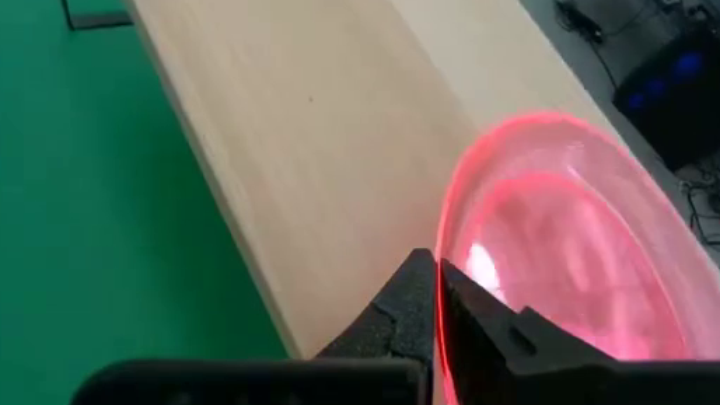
How far off is the surface at (x=698, y=166) from whoever took this picture?
A: 171.5 inches
B: 122.3 inches
C: 87.2 inches
D: 62.2 inches
-> C
Let me check the distance from the surface at (x=563, y=167) to the surface at (x=709, y=108).
A: 47.8 inches
B: 92.5 inches
-> B
Report the point-to-point distance between the surface at (x=439, y=18) and the surface at (x=572, y=245).
A: 2.5 inches
B: 4.3 inches
C: 7.2 inches
D: 12.0 inches
-> B
